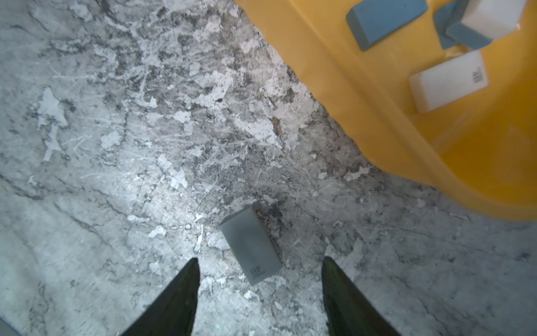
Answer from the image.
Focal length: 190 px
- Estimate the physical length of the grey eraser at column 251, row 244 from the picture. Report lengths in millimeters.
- About 46 mm
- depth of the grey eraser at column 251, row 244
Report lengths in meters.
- About 0.125 m
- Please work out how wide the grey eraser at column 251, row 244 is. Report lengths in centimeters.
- About 2.6 cm
